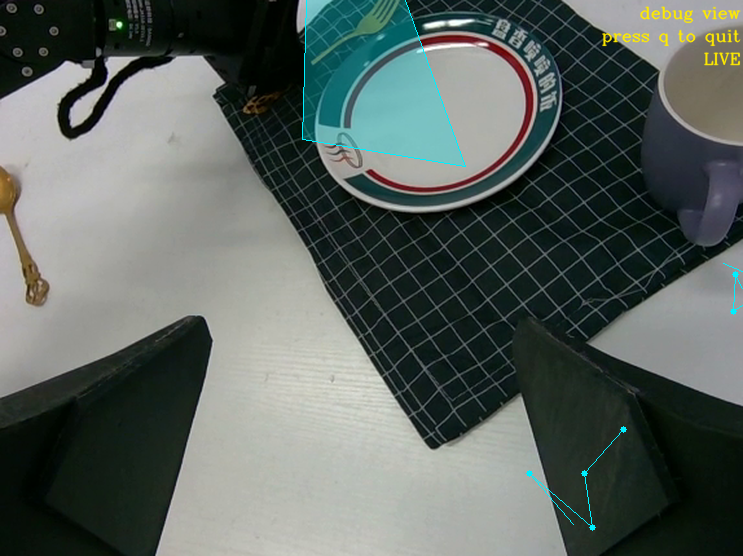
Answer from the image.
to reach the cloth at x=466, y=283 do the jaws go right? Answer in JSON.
{"result": true}
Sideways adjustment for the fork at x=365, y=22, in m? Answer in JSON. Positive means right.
{"right_m": 0.004}
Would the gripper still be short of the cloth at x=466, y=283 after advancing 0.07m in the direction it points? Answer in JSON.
{"result": true}
